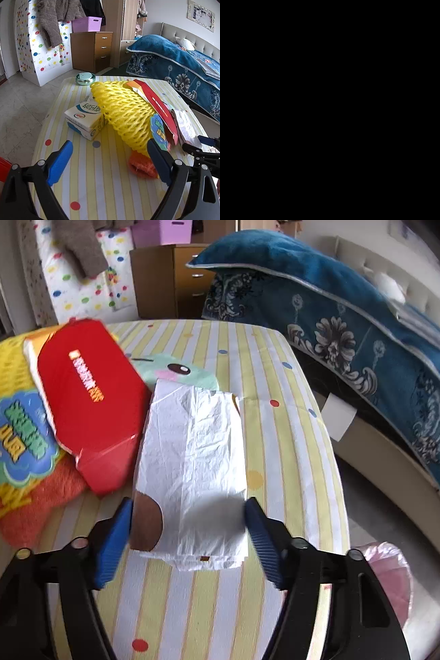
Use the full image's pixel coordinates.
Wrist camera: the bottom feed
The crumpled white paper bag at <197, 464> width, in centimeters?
6.2
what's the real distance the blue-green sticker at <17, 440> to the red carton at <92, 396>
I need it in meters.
0.059
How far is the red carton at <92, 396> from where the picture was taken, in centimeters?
12.7
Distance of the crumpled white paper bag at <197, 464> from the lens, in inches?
4.5
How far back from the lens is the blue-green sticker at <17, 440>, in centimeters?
9.7
